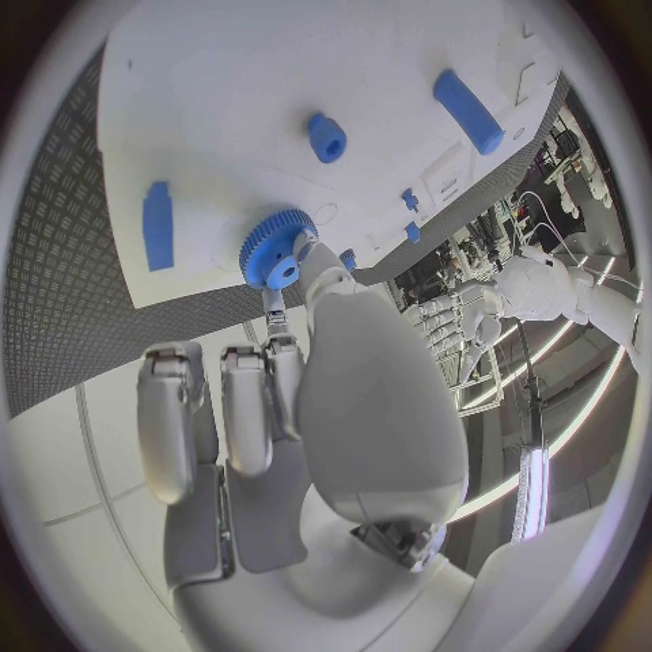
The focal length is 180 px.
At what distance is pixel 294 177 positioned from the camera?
96mm

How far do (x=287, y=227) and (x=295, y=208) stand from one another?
1.7cm

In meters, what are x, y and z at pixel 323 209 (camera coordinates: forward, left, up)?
(0.139, -0.003, 0.076)

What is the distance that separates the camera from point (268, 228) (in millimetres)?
111

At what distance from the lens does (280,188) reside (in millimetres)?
99

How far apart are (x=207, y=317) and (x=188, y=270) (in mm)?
102

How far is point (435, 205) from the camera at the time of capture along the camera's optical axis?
0.738 ft

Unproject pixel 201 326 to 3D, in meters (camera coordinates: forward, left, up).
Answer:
(0.221, 0.161, 0.000)

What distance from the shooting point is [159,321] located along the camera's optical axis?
0.487 feet

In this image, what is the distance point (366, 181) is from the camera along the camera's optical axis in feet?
0.420

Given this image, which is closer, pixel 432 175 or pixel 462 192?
pixel 432 175

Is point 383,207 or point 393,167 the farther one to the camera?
point 383,207

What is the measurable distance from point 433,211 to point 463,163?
0.118m

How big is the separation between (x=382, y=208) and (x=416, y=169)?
0.052m

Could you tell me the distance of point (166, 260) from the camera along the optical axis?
0.200 ft

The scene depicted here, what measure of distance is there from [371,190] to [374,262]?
0.768ft

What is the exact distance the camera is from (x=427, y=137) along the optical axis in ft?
0.333

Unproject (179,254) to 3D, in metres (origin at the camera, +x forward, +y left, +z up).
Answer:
(0.098, 0.093, 0.038)

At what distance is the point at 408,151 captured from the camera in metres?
0.110

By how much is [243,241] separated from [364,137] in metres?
0.100

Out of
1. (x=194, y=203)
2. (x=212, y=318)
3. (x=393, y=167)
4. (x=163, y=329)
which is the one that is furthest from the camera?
(x=212, y=318)

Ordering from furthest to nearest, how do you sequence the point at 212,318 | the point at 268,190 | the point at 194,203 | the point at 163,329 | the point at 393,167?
the point at 212,318
the point at 163,329
the point at 393,167
the point at 268,190
the point at 194,203

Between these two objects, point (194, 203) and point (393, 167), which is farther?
point (393, 167)
